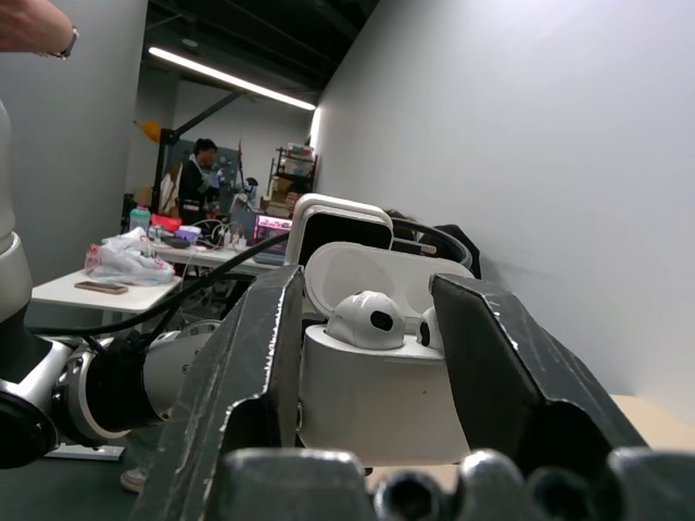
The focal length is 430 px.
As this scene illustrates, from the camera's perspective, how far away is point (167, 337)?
26.3 cm

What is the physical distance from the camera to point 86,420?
263 millimetres

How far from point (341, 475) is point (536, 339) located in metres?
0.038

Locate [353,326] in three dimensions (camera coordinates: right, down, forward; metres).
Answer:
(0.003, 0.017, 0.109)

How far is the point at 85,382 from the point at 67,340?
48 millimetres

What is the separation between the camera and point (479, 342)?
74 millimetres

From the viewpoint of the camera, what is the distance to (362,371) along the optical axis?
103mm

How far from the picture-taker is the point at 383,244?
7.64 inches

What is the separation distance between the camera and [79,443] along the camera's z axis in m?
0.279

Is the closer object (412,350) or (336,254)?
(412,350)

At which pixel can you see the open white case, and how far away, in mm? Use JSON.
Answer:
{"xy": [375, 384], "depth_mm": 102}

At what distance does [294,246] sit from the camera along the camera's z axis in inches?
7.11

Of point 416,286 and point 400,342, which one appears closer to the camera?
point 400,342

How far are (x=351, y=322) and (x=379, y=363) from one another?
0.043 feet

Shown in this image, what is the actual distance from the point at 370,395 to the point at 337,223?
0.300 feet

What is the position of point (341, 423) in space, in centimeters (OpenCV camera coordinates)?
(0.0, 4.0, 10.4)

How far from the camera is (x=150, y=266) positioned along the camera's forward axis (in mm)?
1638

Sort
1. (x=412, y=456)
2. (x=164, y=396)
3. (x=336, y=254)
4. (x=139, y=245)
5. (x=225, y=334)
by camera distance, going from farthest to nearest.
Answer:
(x=139, y=245)
(x=164, y=396)
(x=336, y=254)
(x=412, y=456)
(x=225, y=334)
